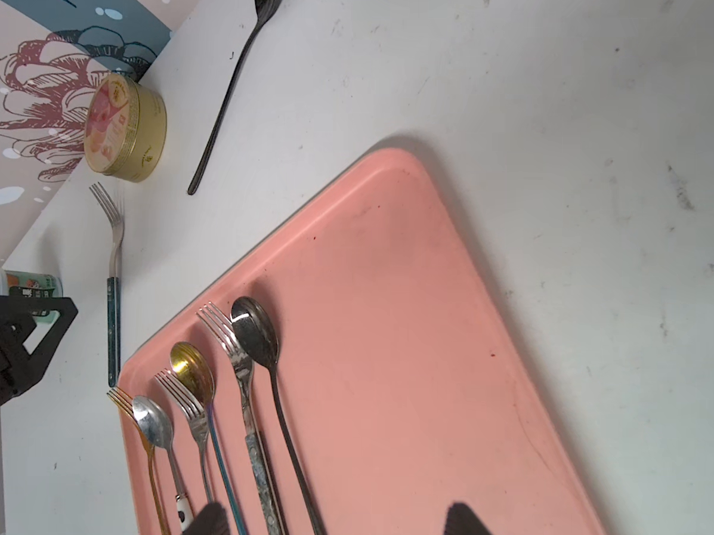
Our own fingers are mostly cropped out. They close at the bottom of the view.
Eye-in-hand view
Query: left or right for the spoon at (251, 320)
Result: Left
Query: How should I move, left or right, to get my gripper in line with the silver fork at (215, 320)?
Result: Left
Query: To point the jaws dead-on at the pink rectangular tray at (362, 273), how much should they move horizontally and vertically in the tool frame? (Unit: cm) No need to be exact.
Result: Right by 2 cm; down by 2 cm
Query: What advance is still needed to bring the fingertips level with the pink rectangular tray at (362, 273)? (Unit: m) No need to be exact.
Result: 0.19 m
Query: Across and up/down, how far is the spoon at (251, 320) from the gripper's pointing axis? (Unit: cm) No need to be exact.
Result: Left by 6 cm; down by 6 cm
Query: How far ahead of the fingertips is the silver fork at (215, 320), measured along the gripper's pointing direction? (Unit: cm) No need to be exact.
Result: 23 cm
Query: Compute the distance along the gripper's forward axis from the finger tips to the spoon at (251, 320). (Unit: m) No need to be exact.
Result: 0.20 m
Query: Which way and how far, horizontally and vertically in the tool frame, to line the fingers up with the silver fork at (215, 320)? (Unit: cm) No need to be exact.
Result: Left by 10 cm; down by 8 cm
